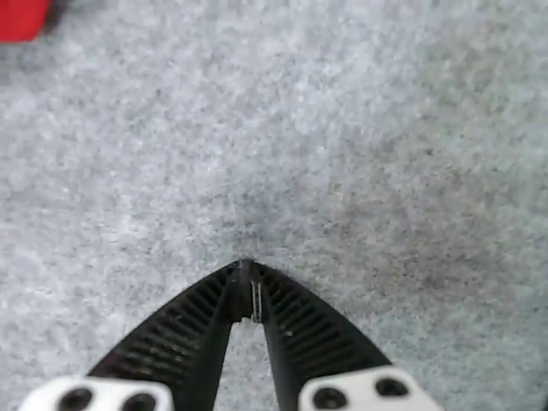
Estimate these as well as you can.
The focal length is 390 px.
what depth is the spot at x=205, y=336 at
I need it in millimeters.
Its depth is about 89 millimeters.

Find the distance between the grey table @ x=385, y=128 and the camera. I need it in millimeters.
Approximately 106 millimeters.

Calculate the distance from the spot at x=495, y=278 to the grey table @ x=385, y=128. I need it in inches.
Roughly 2.2 inches in a straight line.

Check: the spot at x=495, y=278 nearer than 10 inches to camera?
yep

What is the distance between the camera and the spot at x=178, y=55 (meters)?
Approximately 0.102 meters.

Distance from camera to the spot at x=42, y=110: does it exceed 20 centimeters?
nope

